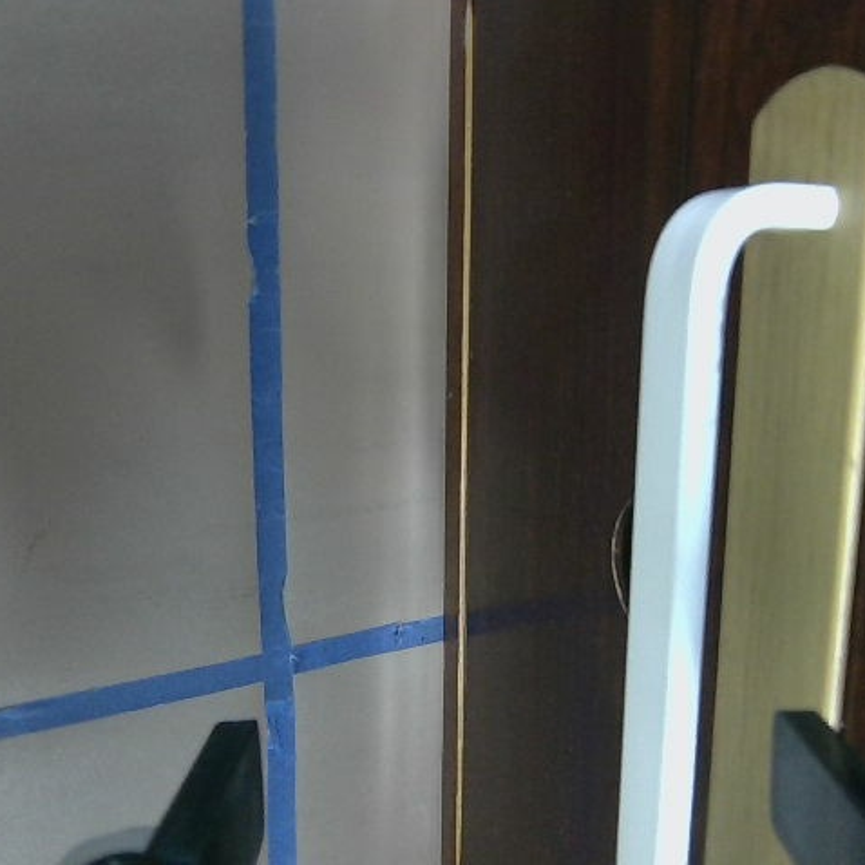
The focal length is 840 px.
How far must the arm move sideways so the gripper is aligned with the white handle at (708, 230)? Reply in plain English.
From here, 0.030 m right.
